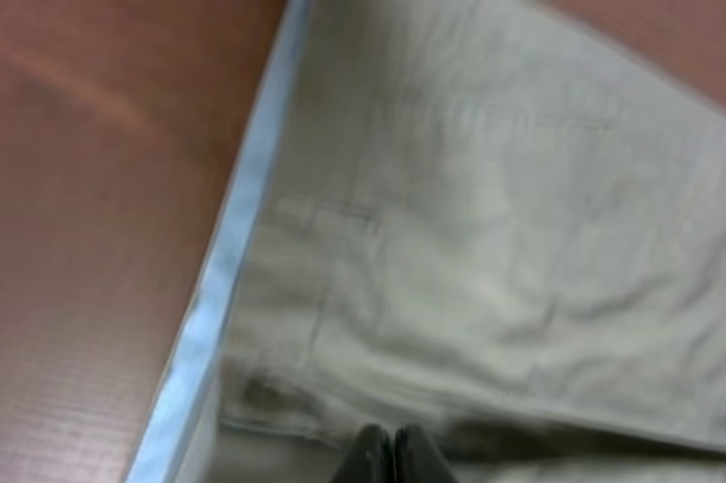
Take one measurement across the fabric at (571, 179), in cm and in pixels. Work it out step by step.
True span: about 22.8 cm
Edges: (550, 426), (585, 31)
Apparent span = sqrt((585 - 550)^2 + (426 - 31)^2) = 397 px
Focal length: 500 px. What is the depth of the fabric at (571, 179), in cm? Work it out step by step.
Distance = focal length * true span / apparent span = 500 * 22.8 / 397 = 28.7 cm
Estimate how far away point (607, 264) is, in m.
0.292
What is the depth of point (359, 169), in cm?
23.6
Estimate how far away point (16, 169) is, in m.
0.187
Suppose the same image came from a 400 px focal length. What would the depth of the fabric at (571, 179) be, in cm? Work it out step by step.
Distance = focal length * true span / apparent span = 400 * 22.8 / 397 = 23.0 cm
